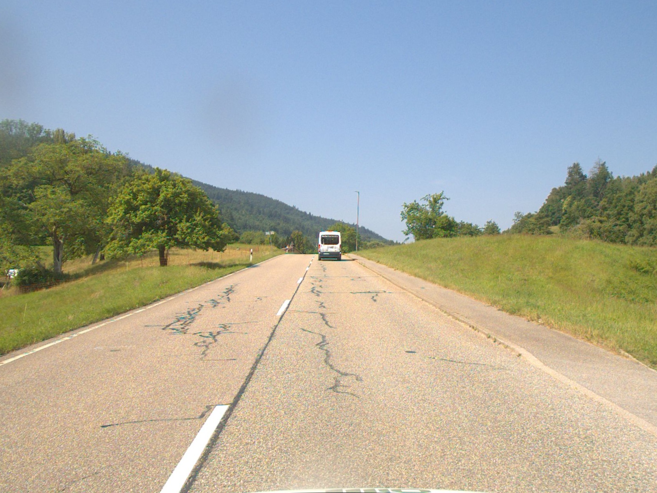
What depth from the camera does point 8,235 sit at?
53326 mm

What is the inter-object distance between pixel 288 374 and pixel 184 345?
322 centimetres

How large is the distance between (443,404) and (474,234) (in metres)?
35.1

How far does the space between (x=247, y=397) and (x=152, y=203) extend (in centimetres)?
3822

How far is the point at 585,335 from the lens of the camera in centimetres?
1094

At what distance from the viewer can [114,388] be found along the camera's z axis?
7.65 m

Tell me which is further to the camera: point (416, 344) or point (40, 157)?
point (40, 157)

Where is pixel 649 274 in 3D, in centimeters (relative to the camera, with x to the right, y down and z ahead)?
(1447, 121, 2959)

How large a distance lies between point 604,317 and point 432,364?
18.4 ft

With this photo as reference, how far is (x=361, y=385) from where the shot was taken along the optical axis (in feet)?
24.7

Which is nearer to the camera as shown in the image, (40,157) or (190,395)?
(190,395)

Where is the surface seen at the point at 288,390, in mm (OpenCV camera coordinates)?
(-417, 1460, 7050)

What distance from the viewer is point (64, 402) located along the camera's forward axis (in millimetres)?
7016

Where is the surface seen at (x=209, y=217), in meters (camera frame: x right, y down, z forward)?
(-7.46, -1.71, 41.85)

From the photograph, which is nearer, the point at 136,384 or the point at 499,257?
the point at 136,384

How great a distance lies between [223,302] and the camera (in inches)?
735

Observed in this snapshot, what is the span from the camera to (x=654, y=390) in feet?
24.2

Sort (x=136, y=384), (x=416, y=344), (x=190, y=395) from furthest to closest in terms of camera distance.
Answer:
(x=416, y=344), (x=136, y=384), (x=190, y=395)

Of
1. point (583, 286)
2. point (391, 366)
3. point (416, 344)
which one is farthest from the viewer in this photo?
point (583, 286)

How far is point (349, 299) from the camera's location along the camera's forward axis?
1922 cm

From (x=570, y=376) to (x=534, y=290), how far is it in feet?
44.1

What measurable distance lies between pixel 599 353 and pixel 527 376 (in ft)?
7.43

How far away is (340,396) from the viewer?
6886 mm
